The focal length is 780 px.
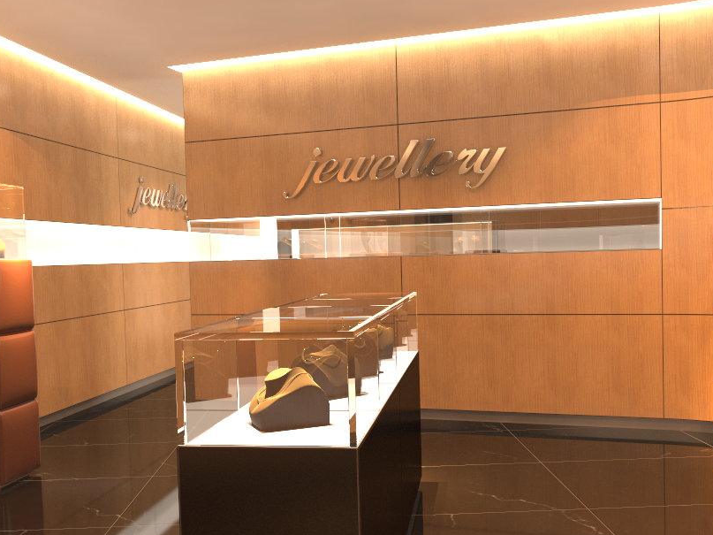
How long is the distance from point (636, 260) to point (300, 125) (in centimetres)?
316

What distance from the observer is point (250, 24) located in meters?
6.25

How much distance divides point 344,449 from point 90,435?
477 centimetres

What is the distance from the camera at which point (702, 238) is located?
6056 mm

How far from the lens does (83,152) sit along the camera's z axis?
786cm

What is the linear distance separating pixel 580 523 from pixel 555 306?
2.58 metres

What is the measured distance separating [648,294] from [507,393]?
1.41 meters

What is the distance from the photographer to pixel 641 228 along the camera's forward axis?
6.24 m

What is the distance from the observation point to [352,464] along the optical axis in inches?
97.8

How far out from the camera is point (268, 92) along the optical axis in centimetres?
729

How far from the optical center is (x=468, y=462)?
5.42m

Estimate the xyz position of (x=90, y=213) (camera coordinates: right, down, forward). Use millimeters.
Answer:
(-2694, -545, 7961)

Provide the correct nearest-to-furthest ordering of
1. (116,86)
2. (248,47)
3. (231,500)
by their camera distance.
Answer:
(231,500), (248,47), (116,86)

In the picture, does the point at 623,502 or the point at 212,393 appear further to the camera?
the point at 623,502

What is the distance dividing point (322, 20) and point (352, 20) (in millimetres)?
230

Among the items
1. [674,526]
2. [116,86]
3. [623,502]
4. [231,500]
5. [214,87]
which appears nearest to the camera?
[231,500]

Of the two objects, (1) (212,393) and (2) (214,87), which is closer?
(1) (212,393)

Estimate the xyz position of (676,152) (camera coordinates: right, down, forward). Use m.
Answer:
(2.50, -0.90, 6.13)

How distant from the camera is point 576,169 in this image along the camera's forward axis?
6.39m

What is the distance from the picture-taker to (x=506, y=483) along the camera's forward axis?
4.92 meters

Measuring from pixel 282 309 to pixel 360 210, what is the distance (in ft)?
11.4

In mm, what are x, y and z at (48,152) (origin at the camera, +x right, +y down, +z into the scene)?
(-2825, -1051, 7216)

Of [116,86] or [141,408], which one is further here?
[116,86]
